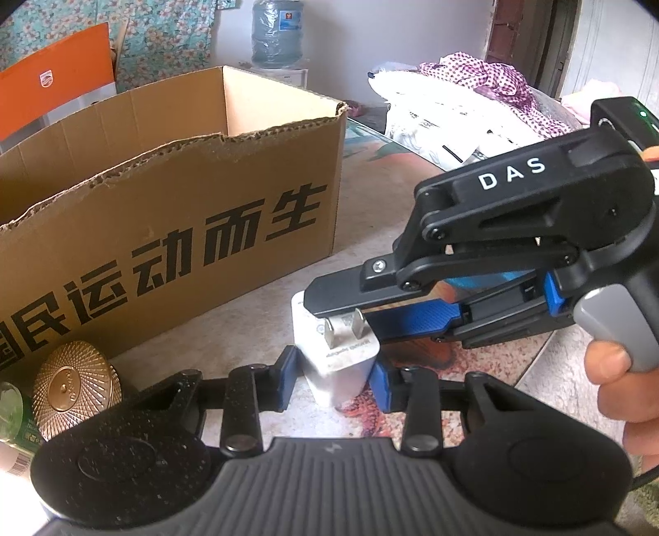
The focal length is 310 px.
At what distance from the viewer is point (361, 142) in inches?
14.93

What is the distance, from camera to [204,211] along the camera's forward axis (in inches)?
5.29

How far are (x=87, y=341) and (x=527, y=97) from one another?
728 millimetres

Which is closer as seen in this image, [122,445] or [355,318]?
[122,445]

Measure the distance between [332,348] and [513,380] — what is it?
131 mm

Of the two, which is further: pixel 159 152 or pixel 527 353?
pixel 527 353

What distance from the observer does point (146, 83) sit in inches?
42.43

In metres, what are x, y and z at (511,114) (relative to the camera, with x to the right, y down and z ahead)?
(0.274, -0.254, 0.356)

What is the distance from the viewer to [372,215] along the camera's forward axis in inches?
10.51

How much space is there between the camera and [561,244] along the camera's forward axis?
0.286ft

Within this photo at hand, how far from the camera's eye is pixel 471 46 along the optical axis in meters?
1.861

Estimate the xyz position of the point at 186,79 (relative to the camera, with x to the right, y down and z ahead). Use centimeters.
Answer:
(-14.7, -20.6, 23.8)

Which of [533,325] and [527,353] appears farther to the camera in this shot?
[527,353]

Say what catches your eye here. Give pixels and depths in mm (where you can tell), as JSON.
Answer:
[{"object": "green bottle", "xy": [12, 417]}, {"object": "open cardboard box", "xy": [164, 205], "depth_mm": 119}, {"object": "water jug", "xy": [276, 32]}, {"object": "white two-prong charger plug", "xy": [336, 358], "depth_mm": 118}, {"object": "orange carton", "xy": [54, 86]}, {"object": "gold round tin", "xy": [76, 383], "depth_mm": 100}]

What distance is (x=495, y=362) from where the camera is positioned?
0.175 metres

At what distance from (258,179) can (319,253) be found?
8.6 centimetres

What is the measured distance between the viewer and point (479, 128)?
406 millimetres

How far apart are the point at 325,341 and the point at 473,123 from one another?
1.527 ft
